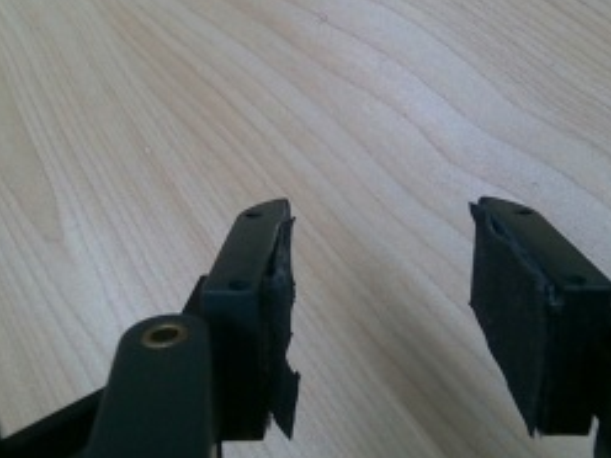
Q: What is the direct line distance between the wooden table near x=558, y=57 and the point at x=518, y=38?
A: 0.6 in
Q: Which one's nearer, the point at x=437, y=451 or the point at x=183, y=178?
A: the point at x=437, y=451
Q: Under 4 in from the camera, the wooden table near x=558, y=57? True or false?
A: false
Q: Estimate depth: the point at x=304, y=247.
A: 6.1 in
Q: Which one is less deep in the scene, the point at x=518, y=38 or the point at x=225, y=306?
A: the point at x=225, y=306
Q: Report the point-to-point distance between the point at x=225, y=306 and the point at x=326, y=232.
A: 3.3 in
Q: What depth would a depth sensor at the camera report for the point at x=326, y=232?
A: 6.1 in
